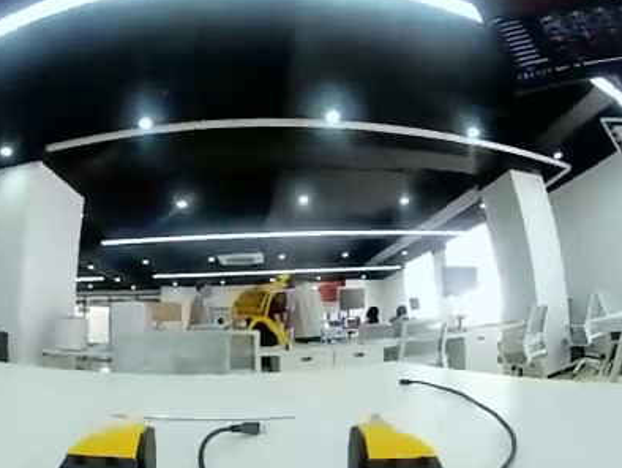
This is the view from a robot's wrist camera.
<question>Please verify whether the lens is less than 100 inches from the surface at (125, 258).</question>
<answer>no</answer>
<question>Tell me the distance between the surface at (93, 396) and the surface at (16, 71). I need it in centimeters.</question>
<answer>275.0 centimeters</answer>
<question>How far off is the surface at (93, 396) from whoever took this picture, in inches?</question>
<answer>20.7 inches</answer>
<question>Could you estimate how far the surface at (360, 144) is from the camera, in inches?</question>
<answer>136.0 inches</answer>
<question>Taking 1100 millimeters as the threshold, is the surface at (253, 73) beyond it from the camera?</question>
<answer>yes</answer>
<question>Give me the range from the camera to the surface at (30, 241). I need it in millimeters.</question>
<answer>2168 millimeters</answer>
